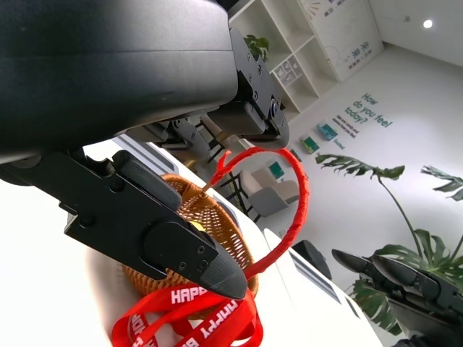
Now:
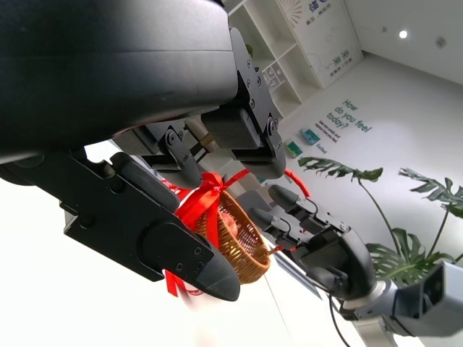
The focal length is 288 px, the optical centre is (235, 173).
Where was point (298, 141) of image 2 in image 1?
[315, 136]
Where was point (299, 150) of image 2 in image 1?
[316, 145]
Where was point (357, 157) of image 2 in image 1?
[376, 153]
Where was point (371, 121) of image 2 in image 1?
[391, 116]
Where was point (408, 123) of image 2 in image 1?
[431, 117]
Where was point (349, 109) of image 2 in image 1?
[368, 103]
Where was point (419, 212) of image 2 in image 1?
[442, 210]
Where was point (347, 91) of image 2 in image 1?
[366, 84]
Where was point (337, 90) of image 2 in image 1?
[356, 84]
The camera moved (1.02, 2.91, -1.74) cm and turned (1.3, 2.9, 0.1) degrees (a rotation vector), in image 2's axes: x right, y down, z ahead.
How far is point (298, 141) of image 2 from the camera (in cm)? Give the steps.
Same point in image 1: (315, 136)
Lens distortion: small
Without the rotation = (315, 136) rotated by (-1.3, -2.9, -0.1) degrees = (299, 143)
Parallax in y = 143 − 141 = 2 px, too small to triangulate
Depth ≈ 385.8 cm
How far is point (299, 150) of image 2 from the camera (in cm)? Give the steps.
Same point in image 1: (316, 145)
Lens distortion: small
Without the rotation = (316, 145) rotated by (-1.3, -2.9, -0.1) degrees = (300, 152)
Parallax in y = 152 − 150 = 2 px, too small to triangulate
Depth ≈ 375.5 cm
